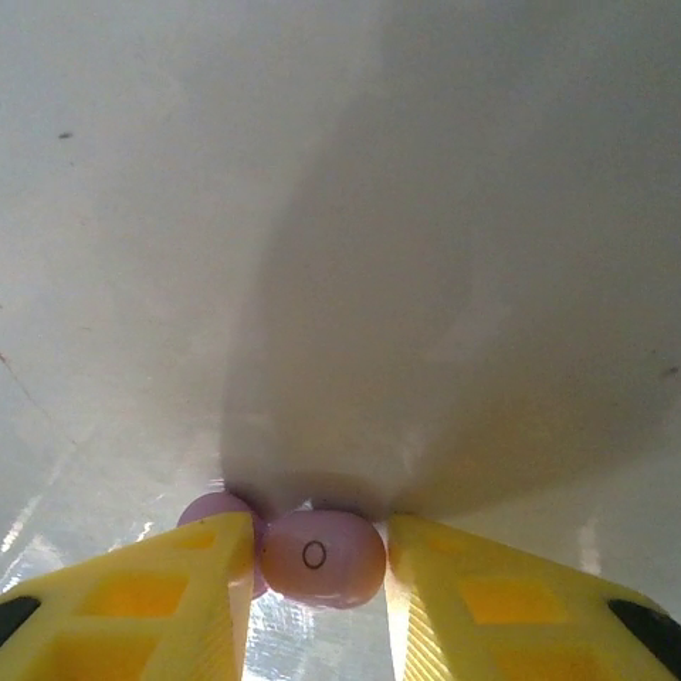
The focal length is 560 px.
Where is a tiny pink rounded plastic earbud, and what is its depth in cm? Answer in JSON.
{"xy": [322, 556], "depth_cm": 8.7}
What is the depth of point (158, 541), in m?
0.078
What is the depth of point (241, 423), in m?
0.088
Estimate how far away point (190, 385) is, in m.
0.086
